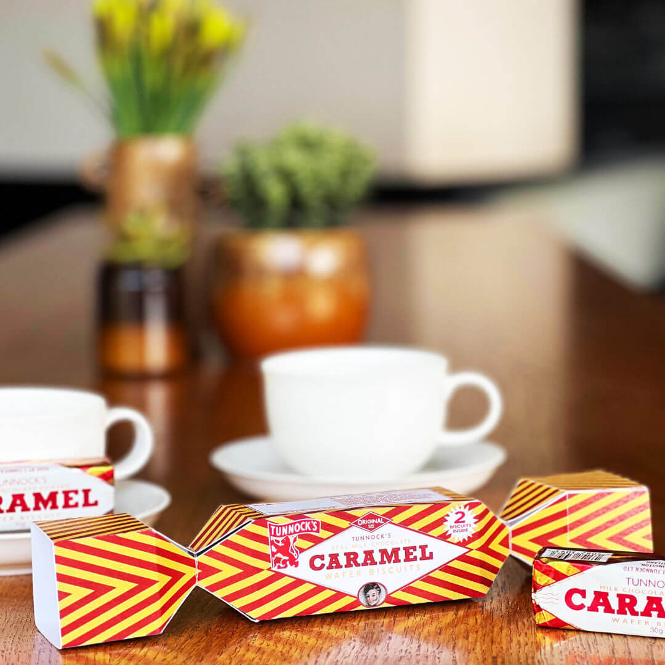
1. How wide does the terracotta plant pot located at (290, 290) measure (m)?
I'd put it at 0.120 m.
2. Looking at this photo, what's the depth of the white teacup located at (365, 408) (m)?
0.805 m.
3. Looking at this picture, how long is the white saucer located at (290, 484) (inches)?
Somewhere around 5.6 in.
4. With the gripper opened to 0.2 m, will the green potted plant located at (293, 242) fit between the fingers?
Yes.
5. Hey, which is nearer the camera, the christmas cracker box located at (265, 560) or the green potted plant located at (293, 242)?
The christmas cracker box.
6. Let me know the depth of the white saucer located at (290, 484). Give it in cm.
Its depth is about 79.2 cm.
